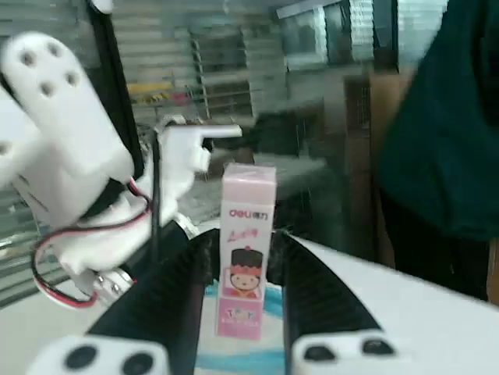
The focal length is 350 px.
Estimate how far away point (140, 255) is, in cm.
15.2
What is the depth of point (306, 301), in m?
0.095
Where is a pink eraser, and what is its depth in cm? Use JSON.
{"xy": [255, 233], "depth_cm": 12.1}
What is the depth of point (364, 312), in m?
0.089
